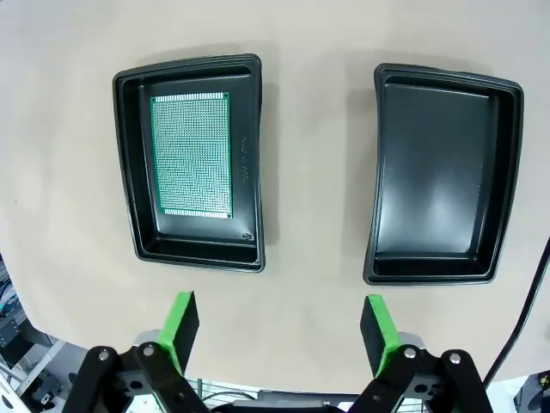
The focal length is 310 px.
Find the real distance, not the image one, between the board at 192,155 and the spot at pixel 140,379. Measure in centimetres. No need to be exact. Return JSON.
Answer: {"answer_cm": 23}
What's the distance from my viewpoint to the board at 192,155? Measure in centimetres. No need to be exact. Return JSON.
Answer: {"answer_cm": 28}
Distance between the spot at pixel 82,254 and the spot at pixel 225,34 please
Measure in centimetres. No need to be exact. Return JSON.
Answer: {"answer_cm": 32}
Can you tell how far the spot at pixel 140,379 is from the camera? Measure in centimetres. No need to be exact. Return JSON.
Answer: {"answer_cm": 9}
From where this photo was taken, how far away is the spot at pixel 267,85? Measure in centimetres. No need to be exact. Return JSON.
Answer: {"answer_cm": 25}
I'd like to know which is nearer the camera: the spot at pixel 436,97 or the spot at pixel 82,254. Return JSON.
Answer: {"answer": "spot at pixel 436,97"}
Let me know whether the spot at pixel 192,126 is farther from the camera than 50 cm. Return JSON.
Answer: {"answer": false}
